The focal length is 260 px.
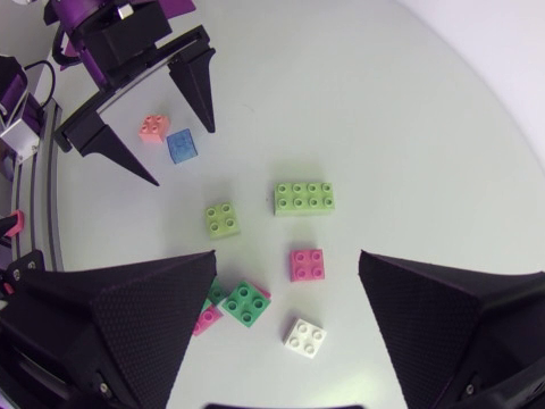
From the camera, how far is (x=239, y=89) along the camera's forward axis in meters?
0.348

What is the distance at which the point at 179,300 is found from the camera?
0.083 metres

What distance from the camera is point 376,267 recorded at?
90 mm

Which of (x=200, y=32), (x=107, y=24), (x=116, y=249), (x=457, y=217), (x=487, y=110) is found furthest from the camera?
(x=487, y=110)

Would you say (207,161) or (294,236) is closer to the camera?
(294,236)

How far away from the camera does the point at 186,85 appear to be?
20.9 cm

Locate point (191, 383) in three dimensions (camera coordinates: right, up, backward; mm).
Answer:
(-88, -188, -214)

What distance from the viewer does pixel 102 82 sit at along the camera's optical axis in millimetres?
152

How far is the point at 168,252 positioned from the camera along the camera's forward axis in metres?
0.263

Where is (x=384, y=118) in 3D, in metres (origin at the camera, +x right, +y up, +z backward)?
(0.163, 0.125, -0.340)

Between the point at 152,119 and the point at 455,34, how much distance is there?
0.696m

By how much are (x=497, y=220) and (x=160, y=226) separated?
474 millimetres

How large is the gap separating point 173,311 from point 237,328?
0.606ft

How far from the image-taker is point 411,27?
464mm

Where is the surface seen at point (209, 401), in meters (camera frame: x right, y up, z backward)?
(-0.070, -0.207, -0.208)

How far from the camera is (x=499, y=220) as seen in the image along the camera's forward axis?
288 millimetres

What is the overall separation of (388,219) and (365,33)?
1.320 ft

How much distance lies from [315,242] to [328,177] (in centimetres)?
8.1

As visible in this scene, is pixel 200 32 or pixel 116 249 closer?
pixel 200 32

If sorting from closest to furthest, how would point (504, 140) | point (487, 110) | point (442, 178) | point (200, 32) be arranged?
1. point (200, 32)
2. point (442, 178)
3. point (504, 140)
4. point (487, 110)

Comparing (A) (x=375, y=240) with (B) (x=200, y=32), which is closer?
(B) (x=200, y=32)

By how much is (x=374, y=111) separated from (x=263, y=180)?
0.648 ft

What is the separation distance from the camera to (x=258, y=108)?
13.19 inches
